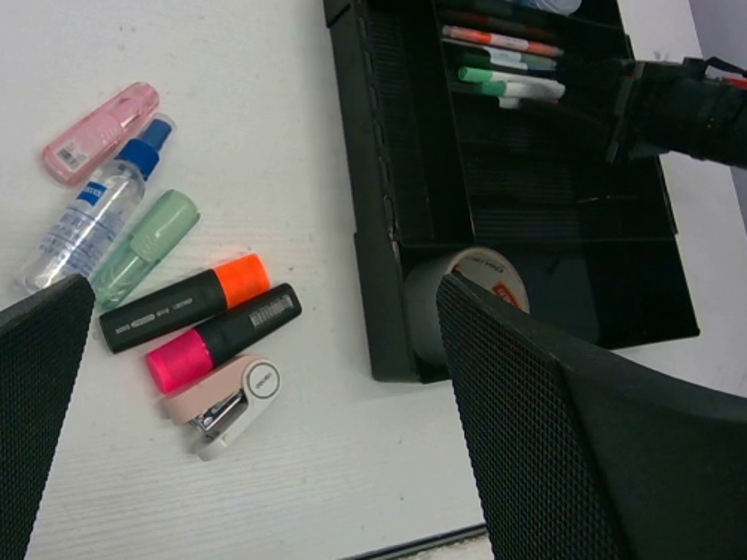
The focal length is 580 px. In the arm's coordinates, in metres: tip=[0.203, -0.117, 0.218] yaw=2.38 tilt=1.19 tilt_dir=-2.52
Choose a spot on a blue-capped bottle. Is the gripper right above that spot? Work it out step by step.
Blue-capped bottle: pixel (76, 243)
Spot straight below the gripper: (111, 365)
Gap right in the picture ≈ -0.028 m
Gap up in the picture ≈ 0.062 m
Picture right, in the arm's axes = (cos(yaw), sin(yaw)) = (cos(2.38), sin(2.38)) = (-0.724, 0.690)
Picture up, in the arm's axes = (-sin(yaw), cos(yaw)) = (-0.690, -0.724)
Move = gap right × picture right + gap up × picture up = -0.028 × (-0.724, 0.690) + 0.062 × (-0.690, -0.724) = (-0.023, -0.064) m
New position = tip + move = (0.203, -0.117) + (-0.023, -0.064) = (0.180, -0.181) m
Distance to move = √((-0.023)² + (-0.064)²) = 0.068 m
Lined up (within 0.02 m)? 0.068 ≥ 0.02, so no
